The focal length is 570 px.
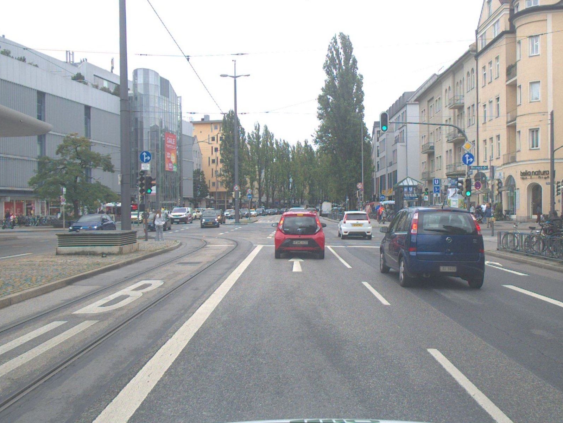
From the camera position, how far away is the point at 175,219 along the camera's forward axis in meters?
66.4

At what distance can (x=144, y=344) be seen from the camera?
6.50 meters

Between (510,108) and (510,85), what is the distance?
2163 mm

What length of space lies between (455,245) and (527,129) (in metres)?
42.3

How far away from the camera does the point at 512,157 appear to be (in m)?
51.0

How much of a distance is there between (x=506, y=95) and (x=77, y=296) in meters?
51.8

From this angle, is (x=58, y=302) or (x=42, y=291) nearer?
(x=58, y=302)

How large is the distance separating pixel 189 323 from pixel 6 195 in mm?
75867

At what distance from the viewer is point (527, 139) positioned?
1902 inches

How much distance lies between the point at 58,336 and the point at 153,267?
875cm

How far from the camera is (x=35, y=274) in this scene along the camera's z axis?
12.6 meters

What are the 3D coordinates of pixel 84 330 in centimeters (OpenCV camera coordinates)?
(-248, 142, 726)

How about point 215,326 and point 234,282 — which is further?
point 234,282

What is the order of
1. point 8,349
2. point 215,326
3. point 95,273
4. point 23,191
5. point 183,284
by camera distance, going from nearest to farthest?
point 8,349 → point 215,326 → point 183,284 → point 95,273 → point 23,191

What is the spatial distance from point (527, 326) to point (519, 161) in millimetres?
45621

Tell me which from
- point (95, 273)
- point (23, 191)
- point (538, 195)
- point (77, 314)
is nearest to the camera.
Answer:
point (77, 314)

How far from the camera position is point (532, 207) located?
4898 cm

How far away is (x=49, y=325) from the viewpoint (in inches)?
299

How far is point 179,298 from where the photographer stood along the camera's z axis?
31.9 feet

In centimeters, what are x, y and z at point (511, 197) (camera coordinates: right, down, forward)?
(2142, -124, 5219)

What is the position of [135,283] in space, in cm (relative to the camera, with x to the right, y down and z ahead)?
(-305, 143, 1203)

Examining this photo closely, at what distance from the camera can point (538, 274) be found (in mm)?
14136
